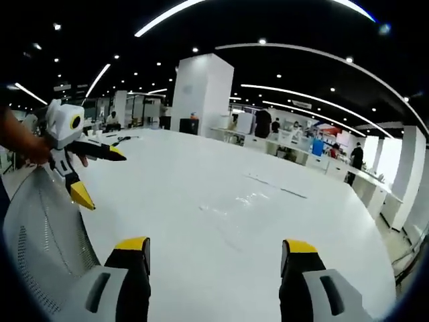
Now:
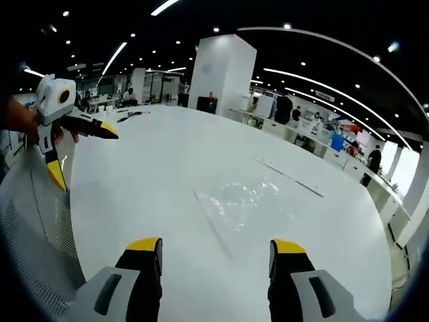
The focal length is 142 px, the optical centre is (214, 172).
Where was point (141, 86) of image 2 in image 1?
[123, 109]
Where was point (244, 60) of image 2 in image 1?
[222, 78]
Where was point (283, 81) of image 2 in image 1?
[260, 95]
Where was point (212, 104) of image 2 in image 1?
[194, 125]
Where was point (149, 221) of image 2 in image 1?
[165, 234]
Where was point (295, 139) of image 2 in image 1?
[277, 151]
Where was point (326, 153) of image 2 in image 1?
[308, 159]
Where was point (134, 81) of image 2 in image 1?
[116, 104]
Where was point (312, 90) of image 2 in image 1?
[289, 100]
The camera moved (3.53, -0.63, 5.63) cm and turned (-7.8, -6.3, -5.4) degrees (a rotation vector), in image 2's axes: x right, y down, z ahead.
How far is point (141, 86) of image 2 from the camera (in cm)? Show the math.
In image 1: (123, 109)
Lens distortion: too large to triangulate
Depth ≈ 461.5 cm
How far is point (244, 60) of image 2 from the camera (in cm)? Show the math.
In image 1: (222, 78)
Lens distortion: too large to triangulate
Depth ≈ 234.1 cm
